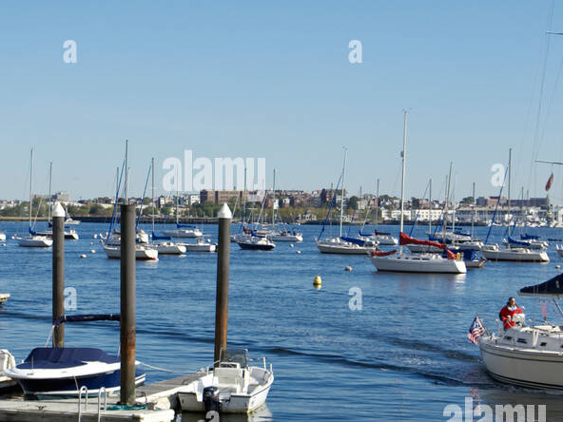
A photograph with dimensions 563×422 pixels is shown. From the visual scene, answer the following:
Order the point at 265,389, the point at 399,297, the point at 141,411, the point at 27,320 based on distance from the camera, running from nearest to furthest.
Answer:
the point at 141,411, the point at 265,389, the point at 27,320, the point at 399,297

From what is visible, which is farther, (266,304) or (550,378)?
(266,304)

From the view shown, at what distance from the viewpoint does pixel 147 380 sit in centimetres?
3045

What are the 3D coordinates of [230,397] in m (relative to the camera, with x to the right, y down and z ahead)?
(-1.26, 4.60, 26.18)

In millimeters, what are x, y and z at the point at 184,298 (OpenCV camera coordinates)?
(-5845, 5329, 64215)

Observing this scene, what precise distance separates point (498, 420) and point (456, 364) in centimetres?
1101

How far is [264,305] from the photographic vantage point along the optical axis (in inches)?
2467

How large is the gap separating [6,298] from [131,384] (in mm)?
36577

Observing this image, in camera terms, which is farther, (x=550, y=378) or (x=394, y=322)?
(x=394, y=322)

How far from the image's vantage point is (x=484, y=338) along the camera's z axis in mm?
34129

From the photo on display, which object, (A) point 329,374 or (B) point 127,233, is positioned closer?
(B) point 127,233

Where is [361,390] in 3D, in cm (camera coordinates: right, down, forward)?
(238, 533, 3184)

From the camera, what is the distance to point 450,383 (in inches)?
1331

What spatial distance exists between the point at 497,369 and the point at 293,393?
258 inches

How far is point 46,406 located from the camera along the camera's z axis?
23135 mm

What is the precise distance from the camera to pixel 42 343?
3978 cm

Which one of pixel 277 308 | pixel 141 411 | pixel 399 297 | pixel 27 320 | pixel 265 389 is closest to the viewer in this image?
pixel 141 411

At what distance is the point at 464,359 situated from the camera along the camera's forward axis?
130 ft

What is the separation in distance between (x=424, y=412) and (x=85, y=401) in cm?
934

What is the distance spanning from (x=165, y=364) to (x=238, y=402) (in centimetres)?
930

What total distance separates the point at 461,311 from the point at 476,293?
1555cm

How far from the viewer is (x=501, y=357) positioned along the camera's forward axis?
32431mm

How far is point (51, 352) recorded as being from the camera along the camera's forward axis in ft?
83.2
